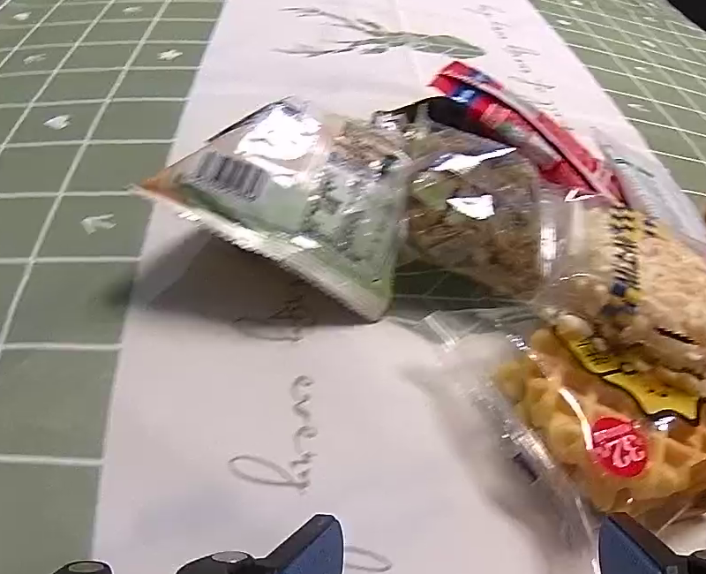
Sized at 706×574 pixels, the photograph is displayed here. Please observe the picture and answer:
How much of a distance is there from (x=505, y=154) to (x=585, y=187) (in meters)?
0.075

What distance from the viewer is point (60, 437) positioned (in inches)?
7.52

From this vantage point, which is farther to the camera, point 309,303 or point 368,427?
point 309,303

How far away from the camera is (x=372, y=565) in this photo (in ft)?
0.566

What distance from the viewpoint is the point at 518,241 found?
0.759 feet

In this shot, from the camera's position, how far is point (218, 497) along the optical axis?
183 millimetres

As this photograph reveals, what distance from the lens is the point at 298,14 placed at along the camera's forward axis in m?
0.485

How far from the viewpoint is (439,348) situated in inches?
9.41

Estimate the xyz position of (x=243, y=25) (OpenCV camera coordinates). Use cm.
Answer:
(-8.6, -19.3, 45.7)

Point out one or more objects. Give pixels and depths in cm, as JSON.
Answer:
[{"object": "green packet", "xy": [289, 195], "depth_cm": 23.1}]

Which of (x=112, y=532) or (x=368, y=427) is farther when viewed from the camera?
(x=368, y=427)

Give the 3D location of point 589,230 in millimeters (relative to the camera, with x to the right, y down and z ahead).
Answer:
(82, -21, 221)

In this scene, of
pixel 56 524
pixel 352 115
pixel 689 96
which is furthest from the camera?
pixel 689 96

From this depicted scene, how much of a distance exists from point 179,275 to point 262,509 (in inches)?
4.15

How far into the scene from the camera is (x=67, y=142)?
0.317m

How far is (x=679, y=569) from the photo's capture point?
98mm

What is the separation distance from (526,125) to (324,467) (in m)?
0.192

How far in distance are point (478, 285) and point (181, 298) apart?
0.389 ft
